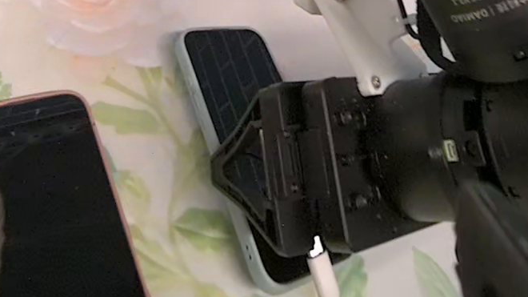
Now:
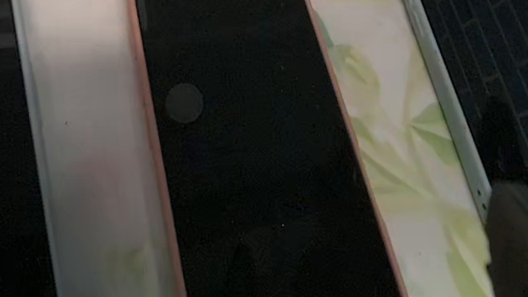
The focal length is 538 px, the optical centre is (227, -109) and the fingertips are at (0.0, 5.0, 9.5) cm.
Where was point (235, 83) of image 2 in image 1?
[39, 203]
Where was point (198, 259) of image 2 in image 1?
out of view
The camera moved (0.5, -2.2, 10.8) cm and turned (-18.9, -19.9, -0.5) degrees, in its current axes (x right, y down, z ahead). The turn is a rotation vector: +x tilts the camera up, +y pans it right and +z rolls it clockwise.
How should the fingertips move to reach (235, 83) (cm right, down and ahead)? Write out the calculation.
Same point in image 1: (39, 203)
Lens distortion: small, but non-square pixels can throw off triangulation
Depth ~ 20.3 cm
Right of the camera ~ 0.3 cm
Down from the camera ~ 6.7 cm
Offset = (right, down, depth) - fingertips = (0.3, 6.7, 20.3) - (0.0, 5.0, 9.5) = (0.3, 1.7, 10.8) cm
Is that point where the fingertips would close? no
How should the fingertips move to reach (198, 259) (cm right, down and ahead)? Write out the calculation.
Same point in image 1: out of view, so can't triangulate
Depth ~ 17.2 cm
Right of the camera ~ -0.9 cm
Down from the camera ~ 11.0 cm
Offset = (right, down, depth) - fingertips = (-0.9, 11.0, 17.2) - (0.0, 5.0, 9.5) = (-0.9, 6.0, 7.7) cm
Is that point where the fingertips would close? no
